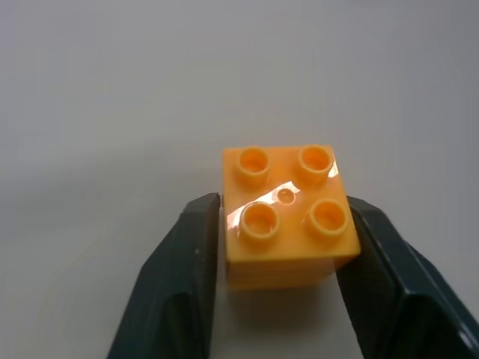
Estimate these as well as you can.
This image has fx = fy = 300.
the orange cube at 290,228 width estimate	31 mm
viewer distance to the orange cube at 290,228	75 mm
